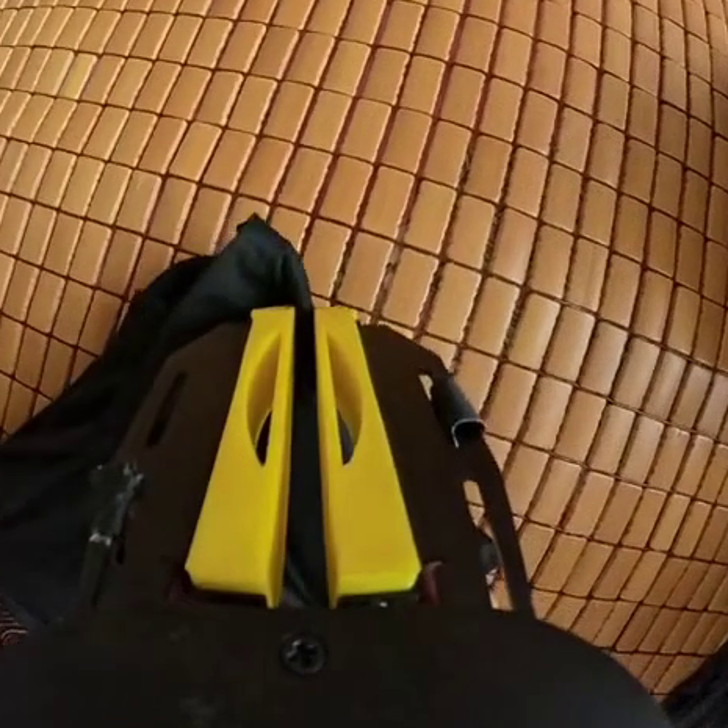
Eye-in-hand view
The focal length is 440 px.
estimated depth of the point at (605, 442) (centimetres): 23
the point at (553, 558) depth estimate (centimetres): 24
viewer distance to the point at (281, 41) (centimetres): 21
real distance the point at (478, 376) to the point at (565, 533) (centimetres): 11
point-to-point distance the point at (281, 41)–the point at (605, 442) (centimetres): 30
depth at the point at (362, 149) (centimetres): 22
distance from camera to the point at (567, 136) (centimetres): 22
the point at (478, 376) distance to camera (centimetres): 23
